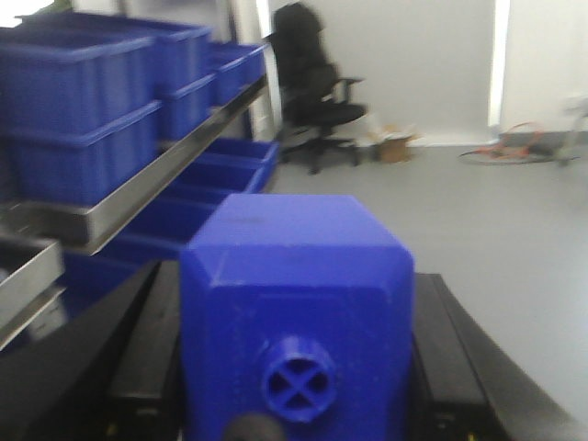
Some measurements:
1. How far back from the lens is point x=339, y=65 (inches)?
It's 138.5 in away.
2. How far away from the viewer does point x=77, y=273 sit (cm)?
It's roughly 144.4 cm from the lens.
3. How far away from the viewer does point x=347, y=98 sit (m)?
Estimated at 3.416 m.
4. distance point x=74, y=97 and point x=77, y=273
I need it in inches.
Best guess: 29.5 in.
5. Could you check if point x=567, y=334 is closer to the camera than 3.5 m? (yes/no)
yes
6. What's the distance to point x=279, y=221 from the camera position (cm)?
It's roughly 10.0 cm from the lens.
